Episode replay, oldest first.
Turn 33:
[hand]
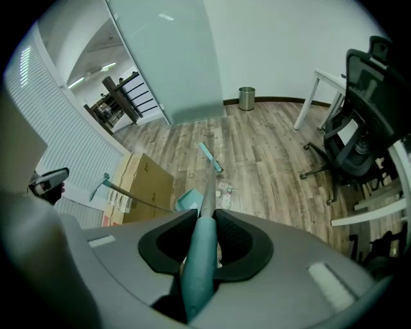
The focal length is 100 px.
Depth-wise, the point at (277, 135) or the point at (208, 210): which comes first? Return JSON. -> {"answer": "point at (208, 210)"}
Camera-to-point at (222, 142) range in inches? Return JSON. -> {"answer_in": 42}
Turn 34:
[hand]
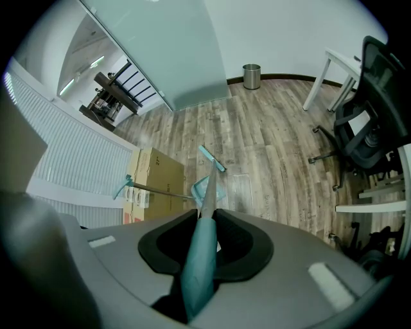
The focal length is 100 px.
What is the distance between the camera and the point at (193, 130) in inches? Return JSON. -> {"answer_in": 45}
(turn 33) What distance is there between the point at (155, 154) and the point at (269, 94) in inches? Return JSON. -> {"answer_in": 78}
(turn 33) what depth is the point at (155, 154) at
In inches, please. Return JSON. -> {"answer_in": 48}
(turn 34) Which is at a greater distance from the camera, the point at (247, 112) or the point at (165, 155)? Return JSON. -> {"answer": "point at (247, 112)"}
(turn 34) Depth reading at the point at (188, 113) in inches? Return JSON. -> {"answer_in": 50}
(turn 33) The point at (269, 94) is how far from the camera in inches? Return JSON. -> {"answer_in": 48}
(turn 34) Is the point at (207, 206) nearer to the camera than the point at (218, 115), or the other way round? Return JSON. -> {"answer": "point at (207, 206)"}
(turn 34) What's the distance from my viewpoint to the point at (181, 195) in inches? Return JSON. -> {"answer_in": 23}
